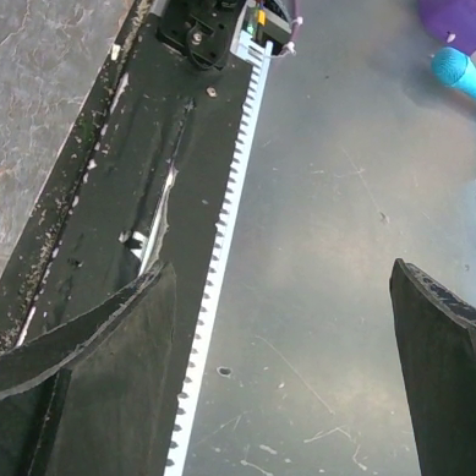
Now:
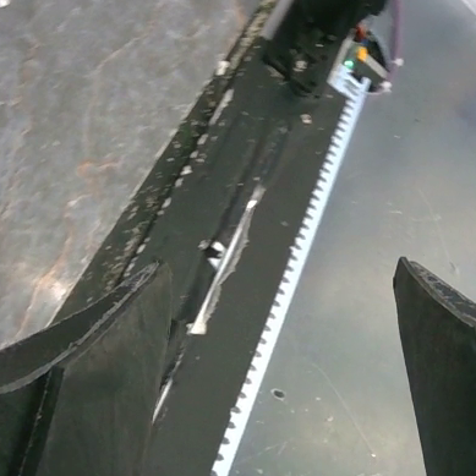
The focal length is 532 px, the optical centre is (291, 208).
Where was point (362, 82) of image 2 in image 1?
[265, 46]
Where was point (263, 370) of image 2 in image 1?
[205, 351]
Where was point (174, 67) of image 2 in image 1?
[61, 59]
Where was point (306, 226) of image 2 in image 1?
[228, 201]
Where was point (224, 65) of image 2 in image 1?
[117, 49]
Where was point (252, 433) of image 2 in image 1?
[204, 415]
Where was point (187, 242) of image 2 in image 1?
[105, 238]
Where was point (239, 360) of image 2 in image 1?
[178, 345]
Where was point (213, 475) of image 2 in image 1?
[170, 463]
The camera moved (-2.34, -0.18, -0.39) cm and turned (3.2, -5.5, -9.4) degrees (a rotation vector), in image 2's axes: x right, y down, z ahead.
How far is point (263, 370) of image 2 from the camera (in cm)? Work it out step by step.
In image 1: (205, 351)
Lens distortion: small
With the camera's turn undone = (205, 351) rotated by (-3.2, 5.5, 9.4) degrees = (231, 369)
Shift in x = 231 - 263 = -32 px
Pixels from centre = 231 - 291 = -60 px
Depth = (focal length * move right - pixels from centre * move ahead) / shift = (532 * (-2.34) - (-60) * (-0.39)) / (-32) = (-1244.88 - 23.4) / (-32) = -1268.28 / (-32) = 39.6 cm
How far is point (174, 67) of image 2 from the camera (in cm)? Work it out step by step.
In image 1: (61, 59)
Lens distortion: small
With the camera's turn undone = (61, 59) rotated by (-3.2, 5.5, 9.4) degrees = (145, 65)
Shift in x = 145 - 174 = -29 px
Pixels from centre = 145 - 291 = -146 px
Depth = (focal length * move right - pixels from centre * move ahead) / shift = (532 * (-2.34) - (-146) * (-0.39)) / (-29) = (-1244.88 - 56.94) / (-29) = -1301.82 / (-29) = 44.9 cm
